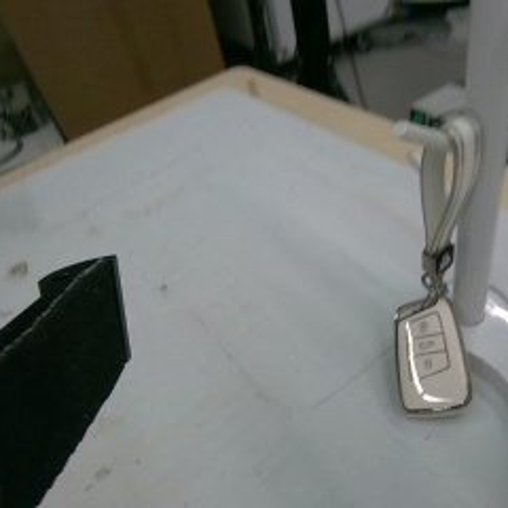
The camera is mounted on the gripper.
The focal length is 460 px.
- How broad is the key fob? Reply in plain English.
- Roughly 3.7 centimetres.
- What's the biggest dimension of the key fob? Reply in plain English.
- I'd put the key fob at 6.4 centimetres.
